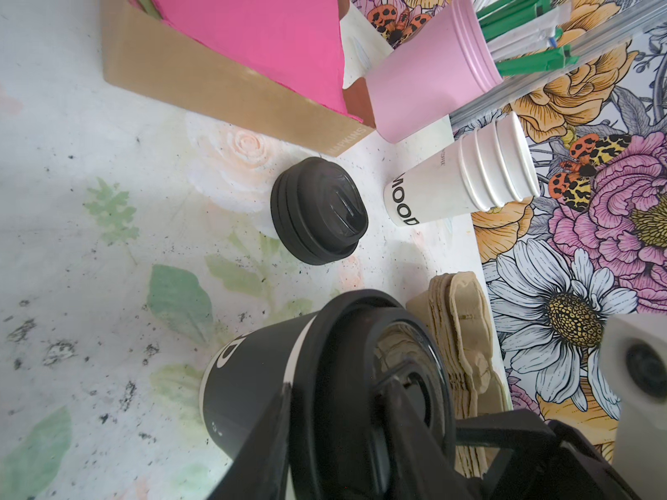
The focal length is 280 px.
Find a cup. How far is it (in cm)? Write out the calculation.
Location: (478, 174)
Edges: (447, 147), (468, 212)
Span in the image = sqrt((468 - 447)**2 + (212 - 147)**2) = 68 px
True span ~ 7.3 cm
Distance from the camera = focal length * true span / span in the image = 280 * 7.3 / 68 = 30.1 cm
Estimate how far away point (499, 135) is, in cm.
27.8
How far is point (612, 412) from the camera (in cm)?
52.5
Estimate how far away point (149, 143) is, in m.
0.177
